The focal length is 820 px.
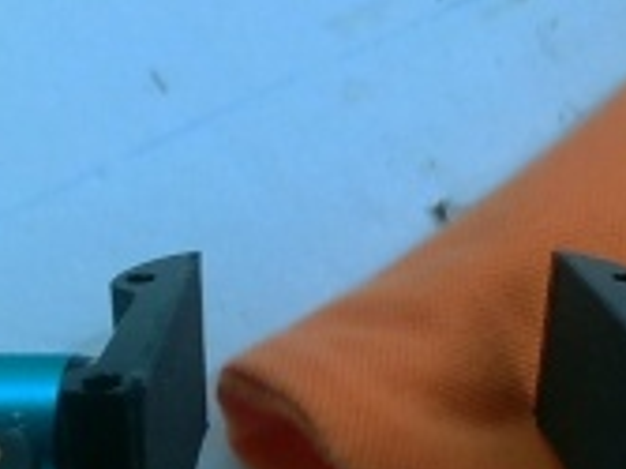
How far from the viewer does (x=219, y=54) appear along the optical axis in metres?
0.160

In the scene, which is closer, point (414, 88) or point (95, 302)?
point (95, 302)

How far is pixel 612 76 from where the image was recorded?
17.3cm

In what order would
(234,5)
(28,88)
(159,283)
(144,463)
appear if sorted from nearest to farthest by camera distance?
1. (144,463)
2. (159,283)
3. (28,88)
4. (234,5)

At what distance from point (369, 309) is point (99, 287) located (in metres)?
0.043

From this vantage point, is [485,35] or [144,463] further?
[485,35]

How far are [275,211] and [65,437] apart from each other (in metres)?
0.072

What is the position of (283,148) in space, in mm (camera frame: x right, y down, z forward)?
(-5, -15, 149)

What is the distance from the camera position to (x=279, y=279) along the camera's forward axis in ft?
0.439

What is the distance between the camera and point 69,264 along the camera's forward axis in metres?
0.129

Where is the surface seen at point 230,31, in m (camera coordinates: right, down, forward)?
(-0.016, -0.039, 0.164)

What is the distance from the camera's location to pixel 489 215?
0.136 metres

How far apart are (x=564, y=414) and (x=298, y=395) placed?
0.032 metres

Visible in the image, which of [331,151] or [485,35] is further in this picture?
[485,35]

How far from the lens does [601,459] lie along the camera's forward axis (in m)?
0.088

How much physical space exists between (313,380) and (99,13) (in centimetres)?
9.6

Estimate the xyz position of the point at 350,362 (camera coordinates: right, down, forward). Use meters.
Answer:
(0.005, 0.017, 0.105)

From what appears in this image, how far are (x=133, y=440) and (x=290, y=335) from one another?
0.130 feet

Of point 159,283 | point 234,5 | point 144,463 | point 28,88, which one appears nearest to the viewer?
point 144,463

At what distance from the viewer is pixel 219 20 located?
6.51 inches

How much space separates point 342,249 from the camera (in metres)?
0.139

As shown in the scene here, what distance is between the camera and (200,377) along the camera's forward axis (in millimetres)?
97

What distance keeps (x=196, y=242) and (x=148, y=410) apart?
65mm
